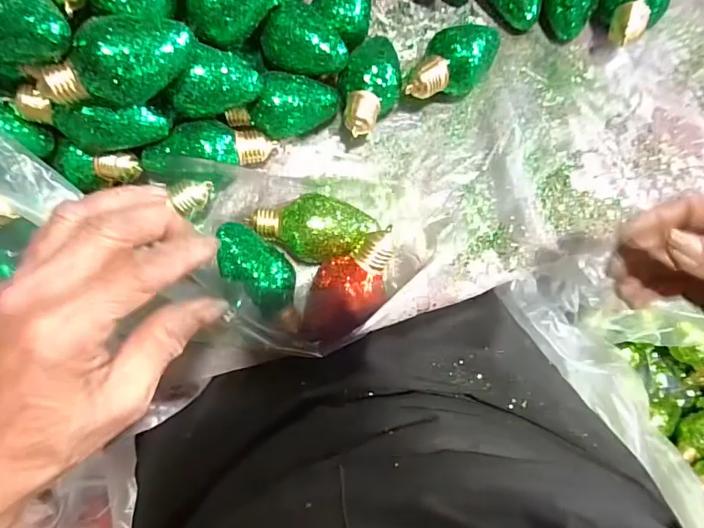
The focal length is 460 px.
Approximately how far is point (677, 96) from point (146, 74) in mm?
436

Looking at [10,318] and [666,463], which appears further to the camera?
[666,463]

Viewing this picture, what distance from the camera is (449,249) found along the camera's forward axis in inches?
15.07

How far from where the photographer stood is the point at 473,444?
24.4cm

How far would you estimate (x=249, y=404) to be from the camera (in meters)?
0.354

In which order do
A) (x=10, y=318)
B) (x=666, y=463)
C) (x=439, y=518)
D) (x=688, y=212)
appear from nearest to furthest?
1. (x=10, y=318)
2. (x=439, y=518)
3. (x=688, y=212)
4. (x=666, y=463)

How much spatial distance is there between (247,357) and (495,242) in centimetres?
22.1

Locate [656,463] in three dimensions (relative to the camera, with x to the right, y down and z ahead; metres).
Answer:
(0.316, 0.206, 0.480)

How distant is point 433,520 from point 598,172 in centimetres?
32.9

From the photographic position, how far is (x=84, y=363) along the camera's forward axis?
0.165 metres

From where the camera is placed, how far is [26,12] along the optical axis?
0.264 metres

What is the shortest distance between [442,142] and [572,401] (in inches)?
9.32

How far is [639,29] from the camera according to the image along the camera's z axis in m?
0.380

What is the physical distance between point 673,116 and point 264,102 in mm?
351

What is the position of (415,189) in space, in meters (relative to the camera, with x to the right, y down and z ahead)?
(0.054, -0.064, 0.394)

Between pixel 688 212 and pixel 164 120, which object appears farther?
pixel 164 120

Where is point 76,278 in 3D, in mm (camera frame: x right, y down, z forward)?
(-102, 5, 171)

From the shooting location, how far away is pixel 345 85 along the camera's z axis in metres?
0.375

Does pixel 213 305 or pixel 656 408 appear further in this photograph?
pixel 656 408

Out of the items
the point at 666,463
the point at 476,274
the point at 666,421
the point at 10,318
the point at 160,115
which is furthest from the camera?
the point at 666,421

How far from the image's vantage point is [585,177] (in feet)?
1.291

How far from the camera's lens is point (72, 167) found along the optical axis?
1.164 ft

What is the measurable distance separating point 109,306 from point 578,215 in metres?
0.358
